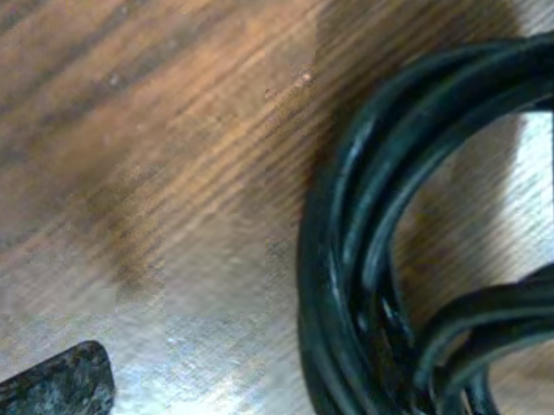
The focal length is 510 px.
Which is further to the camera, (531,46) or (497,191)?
(497,191)

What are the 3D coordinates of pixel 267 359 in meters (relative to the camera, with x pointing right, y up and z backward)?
(-0.002, -0.037, -0.125)

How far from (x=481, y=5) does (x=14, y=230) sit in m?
0.106

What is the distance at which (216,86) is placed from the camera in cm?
10.4

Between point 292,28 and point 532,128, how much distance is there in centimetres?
5.9

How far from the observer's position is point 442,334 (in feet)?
0.321

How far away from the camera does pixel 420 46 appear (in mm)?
103

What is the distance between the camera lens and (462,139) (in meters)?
0.099

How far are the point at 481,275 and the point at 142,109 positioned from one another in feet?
0.284

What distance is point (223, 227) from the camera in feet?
0.373

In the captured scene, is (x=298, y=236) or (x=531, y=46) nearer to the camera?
(x=531, y=46)

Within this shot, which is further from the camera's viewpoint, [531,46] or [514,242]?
[514,242]

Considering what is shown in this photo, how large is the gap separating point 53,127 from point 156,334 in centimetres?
4.9

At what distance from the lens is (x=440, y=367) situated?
0.104 m

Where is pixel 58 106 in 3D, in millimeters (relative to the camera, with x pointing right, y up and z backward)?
(-41, 19, -104)

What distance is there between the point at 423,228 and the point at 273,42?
0.175ft

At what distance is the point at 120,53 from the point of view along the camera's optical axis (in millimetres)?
102

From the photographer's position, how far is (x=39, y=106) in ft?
0.342

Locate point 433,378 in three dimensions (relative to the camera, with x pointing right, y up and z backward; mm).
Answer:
(33, -36, -104)

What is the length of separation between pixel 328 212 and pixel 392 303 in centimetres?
2.7

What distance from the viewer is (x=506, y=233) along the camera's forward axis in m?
0.118
